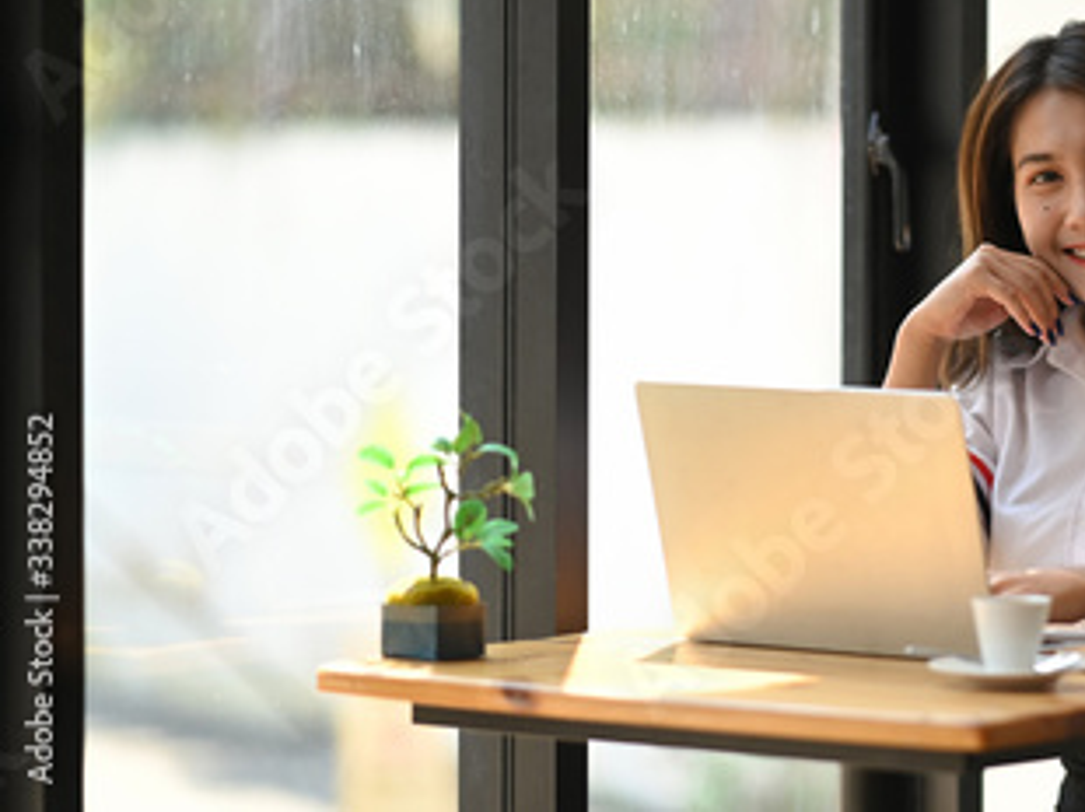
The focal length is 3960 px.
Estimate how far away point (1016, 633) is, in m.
3.038
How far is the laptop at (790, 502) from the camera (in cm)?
340.3
